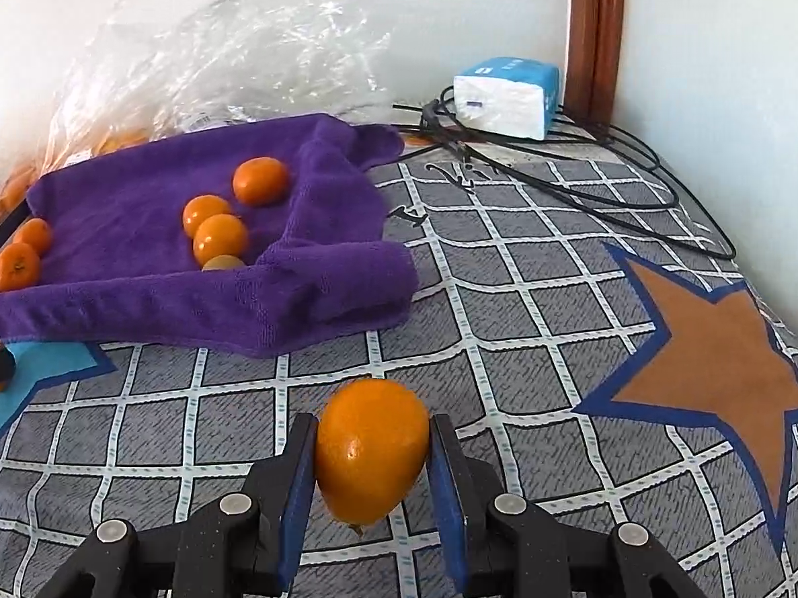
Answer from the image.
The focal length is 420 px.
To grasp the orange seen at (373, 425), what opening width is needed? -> Somewhere near 1.1in.
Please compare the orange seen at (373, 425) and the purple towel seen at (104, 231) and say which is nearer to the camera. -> The orange is nearer the lens.
